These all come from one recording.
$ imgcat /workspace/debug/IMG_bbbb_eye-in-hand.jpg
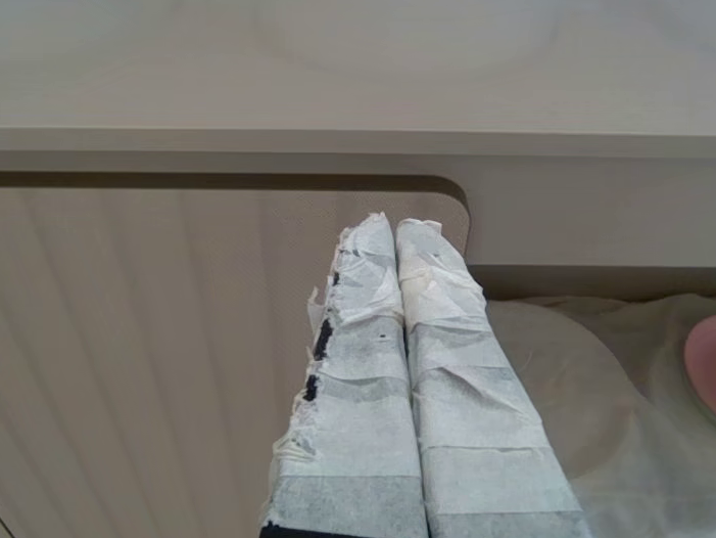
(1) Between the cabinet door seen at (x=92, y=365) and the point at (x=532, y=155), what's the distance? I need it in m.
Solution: Around 0.337 metres, point to point.
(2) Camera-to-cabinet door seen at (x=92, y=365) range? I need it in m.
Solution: Approximately 0.482 metres.
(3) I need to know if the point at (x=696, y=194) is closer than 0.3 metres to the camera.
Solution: No
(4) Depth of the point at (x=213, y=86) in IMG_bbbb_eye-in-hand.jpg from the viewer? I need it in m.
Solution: Roughly 0.394 metres.
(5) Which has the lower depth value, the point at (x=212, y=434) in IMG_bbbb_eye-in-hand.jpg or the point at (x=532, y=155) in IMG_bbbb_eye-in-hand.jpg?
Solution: The point at (x=532, y=155) in IMG_bbbb_eye-in-hand.jpg is the nearer one.
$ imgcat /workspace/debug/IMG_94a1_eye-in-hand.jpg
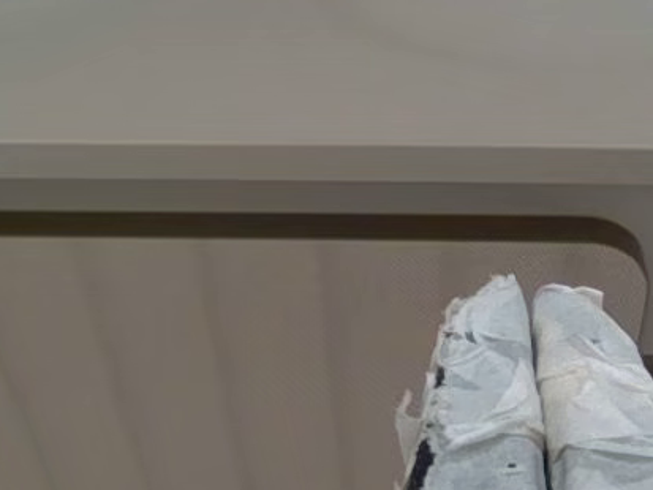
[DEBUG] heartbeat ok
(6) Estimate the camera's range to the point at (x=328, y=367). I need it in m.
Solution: 0.422 metres from the camera.
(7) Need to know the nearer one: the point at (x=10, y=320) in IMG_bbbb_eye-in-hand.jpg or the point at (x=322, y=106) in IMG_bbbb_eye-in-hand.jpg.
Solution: Pretty sure it's the point at (x=322, y=106) in IMG_bbbb_eye-in-hand.jpg.
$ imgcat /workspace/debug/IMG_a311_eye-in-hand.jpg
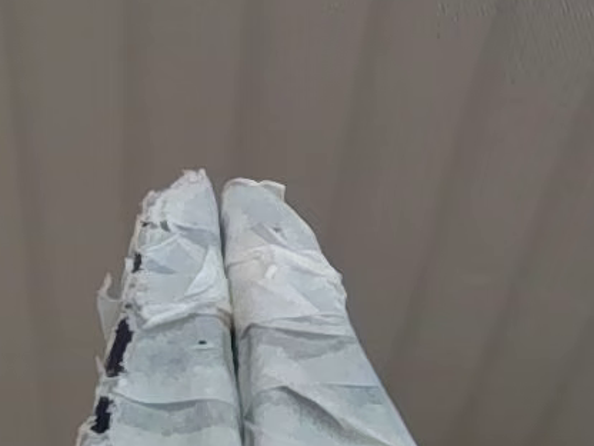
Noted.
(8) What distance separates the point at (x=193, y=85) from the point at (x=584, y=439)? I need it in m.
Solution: Approximately 0.323 metres.
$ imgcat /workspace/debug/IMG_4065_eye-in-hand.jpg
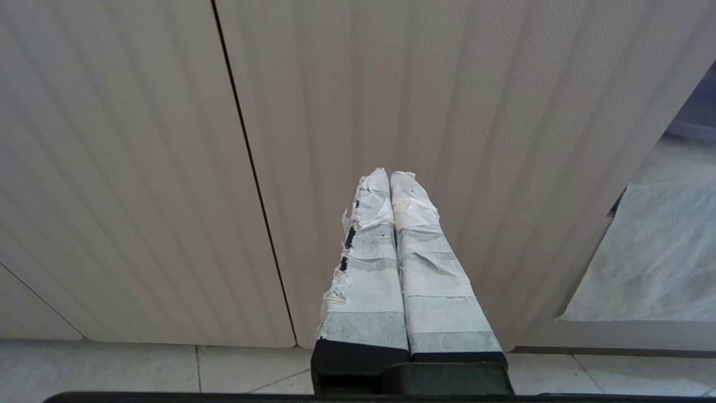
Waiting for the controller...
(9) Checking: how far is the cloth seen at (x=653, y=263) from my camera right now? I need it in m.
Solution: Looks like 0.514 metres.
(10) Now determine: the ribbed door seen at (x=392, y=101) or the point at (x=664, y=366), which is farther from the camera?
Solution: The farther one is the point at (x=664, y=366).
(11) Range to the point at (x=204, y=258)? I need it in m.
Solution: Approximately 0.513 metres.
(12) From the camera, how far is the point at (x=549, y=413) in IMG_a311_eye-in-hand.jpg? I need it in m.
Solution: That's 0.530 metres.
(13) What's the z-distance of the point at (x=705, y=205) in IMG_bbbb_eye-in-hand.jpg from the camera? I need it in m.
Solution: About 0.405 metres from the camera.
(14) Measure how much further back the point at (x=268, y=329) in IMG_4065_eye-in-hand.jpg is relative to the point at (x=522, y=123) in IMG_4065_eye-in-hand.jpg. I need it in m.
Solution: Depth difference is 0.297 metres.
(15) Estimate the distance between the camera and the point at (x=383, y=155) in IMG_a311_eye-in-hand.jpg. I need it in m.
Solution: The camera is 0.399 metres from the point at (x=383, y=155) in IMG_a311_eye-in-hand.jpg.
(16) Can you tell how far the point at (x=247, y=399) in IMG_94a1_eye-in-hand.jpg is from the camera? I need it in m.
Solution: The depth is 0.436 metres.
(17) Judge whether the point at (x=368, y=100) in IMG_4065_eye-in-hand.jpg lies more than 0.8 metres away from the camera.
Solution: No
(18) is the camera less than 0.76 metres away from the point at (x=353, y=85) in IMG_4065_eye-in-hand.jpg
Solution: Yes
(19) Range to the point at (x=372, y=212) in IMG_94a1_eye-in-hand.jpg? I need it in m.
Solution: About 0.388 metres from the camera.
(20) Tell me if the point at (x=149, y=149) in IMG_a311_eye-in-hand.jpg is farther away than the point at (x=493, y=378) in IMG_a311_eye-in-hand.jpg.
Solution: No
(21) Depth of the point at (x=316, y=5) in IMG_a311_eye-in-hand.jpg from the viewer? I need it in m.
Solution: Estimated at 0.351 metres.
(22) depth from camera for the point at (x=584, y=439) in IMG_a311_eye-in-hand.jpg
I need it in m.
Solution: It's roughly 0.550 metres from the lens.
